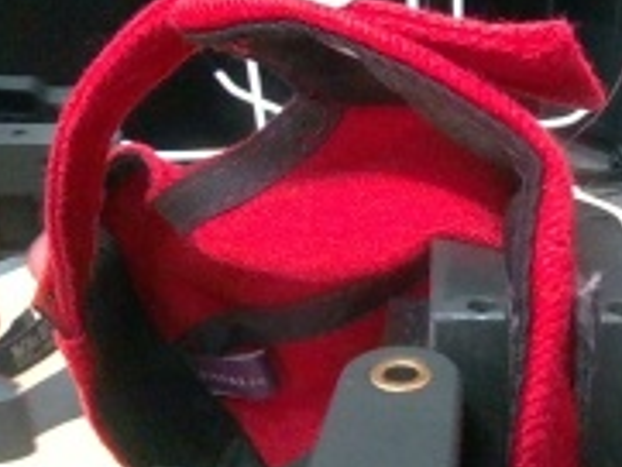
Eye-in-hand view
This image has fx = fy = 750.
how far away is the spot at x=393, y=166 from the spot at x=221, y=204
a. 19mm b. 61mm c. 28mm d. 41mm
d
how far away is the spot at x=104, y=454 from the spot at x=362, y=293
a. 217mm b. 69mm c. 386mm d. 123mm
c
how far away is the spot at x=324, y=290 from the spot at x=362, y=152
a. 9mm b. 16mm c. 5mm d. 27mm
d
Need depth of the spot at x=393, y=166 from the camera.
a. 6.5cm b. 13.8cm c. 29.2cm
b
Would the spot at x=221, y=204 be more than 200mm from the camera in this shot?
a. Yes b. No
b
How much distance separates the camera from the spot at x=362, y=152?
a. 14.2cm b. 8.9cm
a
